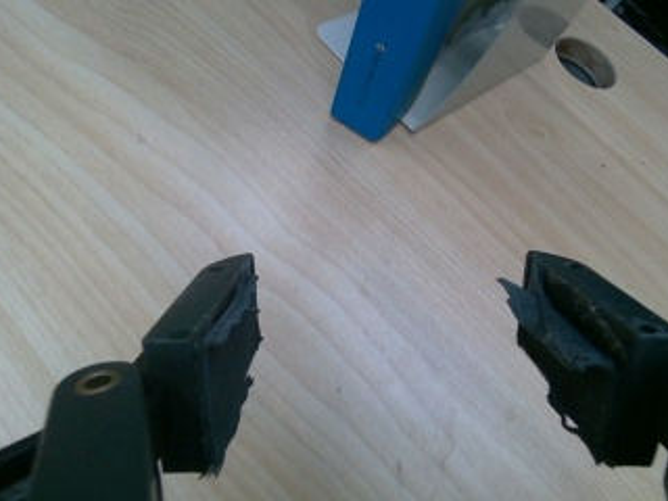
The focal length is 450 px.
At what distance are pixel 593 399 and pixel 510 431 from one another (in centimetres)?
11.9

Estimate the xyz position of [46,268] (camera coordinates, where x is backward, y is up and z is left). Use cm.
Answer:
(-16.2, -0.6, 10.0)

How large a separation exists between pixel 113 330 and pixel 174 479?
5.5 cm

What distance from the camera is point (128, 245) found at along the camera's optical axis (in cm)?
17.2

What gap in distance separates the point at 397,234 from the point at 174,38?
0.476ft

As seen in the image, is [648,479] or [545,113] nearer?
[648,479]

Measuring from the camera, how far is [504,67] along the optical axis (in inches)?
9.88

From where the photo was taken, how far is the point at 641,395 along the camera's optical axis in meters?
0.066

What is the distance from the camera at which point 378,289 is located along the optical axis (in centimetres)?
19.0

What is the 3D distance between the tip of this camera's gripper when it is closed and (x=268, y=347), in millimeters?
73

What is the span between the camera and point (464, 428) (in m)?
0.172

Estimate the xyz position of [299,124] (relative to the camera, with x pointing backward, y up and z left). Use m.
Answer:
(-0.219, 0.061, 0.016)

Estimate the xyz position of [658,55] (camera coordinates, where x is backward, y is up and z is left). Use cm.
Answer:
(-34.2, 15.3, -25.4)

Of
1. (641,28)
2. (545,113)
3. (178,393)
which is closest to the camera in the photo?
(178,393)

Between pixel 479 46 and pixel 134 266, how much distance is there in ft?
0.598

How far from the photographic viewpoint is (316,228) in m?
0.196

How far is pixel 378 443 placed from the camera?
0.533 ft

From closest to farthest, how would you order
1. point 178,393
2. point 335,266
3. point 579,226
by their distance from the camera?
1. point 178,393
2. point 335,266
3. point 579,226

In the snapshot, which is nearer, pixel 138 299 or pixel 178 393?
pixel 178 393

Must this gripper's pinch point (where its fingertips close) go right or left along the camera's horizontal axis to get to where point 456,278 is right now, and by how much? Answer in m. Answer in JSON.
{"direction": "right", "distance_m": 0.042}

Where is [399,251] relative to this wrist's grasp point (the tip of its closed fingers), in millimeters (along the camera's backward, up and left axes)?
(-89, 8, -16)

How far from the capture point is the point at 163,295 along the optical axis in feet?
0.549

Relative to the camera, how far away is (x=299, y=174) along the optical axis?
0.676 feet

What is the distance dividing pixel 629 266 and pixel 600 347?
196mm

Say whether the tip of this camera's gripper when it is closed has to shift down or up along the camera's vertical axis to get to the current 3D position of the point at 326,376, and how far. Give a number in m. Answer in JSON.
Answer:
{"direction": "down", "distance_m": 0.038}

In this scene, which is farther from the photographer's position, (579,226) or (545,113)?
(545,113)
